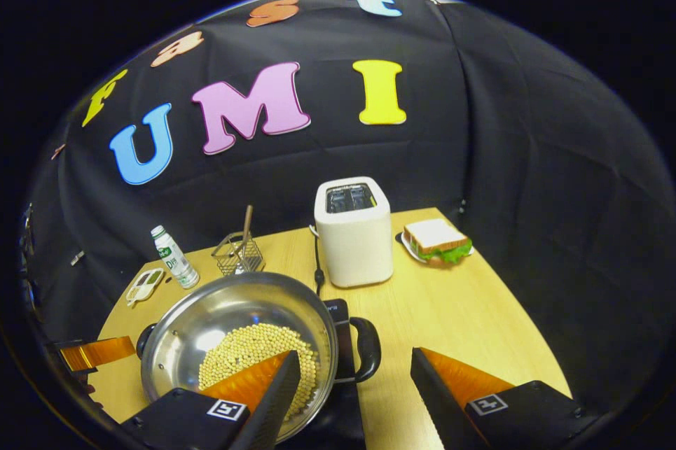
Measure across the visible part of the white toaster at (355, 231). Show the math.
Physical size ≈ 12.0 cm
Opposite edges: (318, 237), (392, 227)
Size in the image = √((392 - 318)² + (237 - 227)²) = 75 px
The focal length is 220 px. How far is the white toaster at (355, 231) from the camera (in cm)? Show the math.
Distance from the camera = focal length × physical size / size in the image = 220 × 12.0 / 75 = 35.2 cm
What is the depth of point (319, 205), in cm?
39.1
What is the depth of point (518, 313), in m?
0.308
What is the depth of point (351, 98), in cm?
55.8
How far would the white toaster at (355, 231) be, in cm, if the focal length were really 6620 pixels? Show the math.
Distance from the camera = focal length × physical size / size in the image = 6620 × 12.0 / 75 = 1059.2 cm
